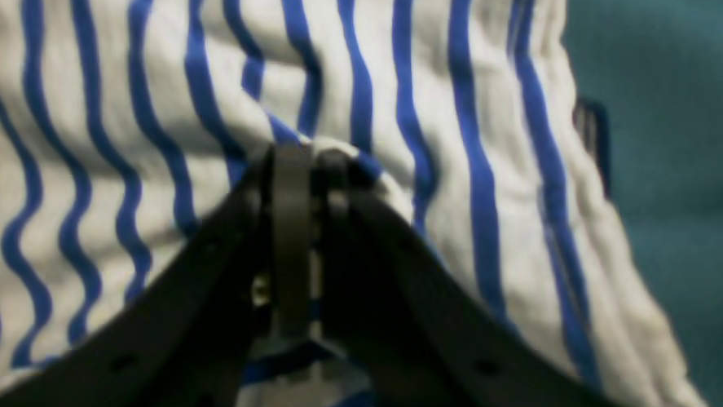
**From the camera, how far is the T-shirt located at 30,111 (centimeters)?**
12.5 cm

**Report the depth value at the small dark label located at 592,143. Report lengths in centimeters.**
13.4 cm

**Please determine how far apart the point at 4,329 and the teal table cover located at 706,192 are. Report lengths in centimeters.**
21.0 cm

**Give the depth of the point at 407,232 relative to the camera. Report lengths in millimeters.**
88 mm

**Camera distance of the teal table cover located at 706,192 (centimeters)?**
13.5 cm

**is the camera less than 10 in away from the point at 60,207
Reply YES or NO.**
YES

